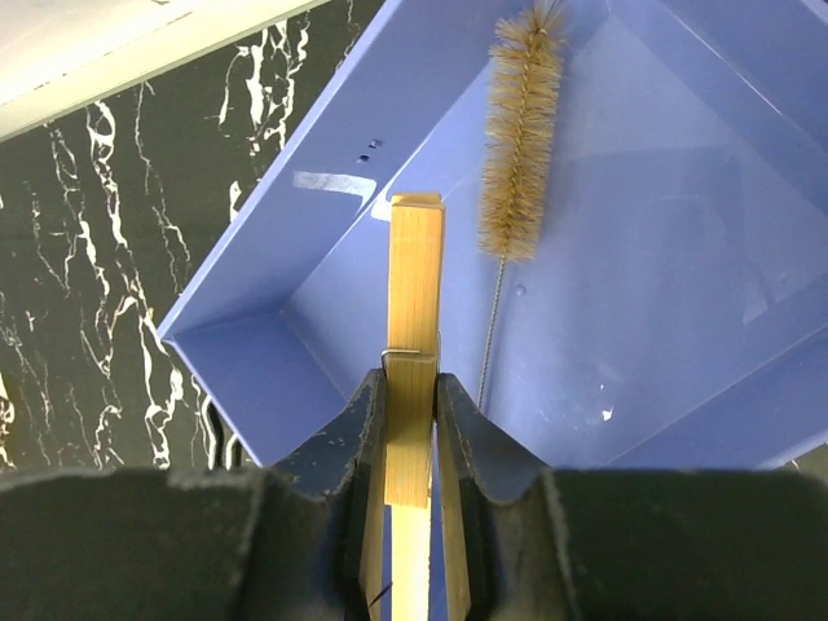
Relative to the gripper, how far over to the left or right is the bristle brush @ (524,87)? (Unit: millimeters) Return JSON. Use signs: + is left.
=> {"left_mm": -40}
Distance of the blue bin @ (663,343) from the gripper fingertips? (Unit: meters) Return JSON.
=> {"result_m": 0.108}
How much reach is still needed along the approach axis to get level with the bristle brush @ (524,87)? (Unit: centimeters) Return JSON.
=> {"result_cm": 9.8}
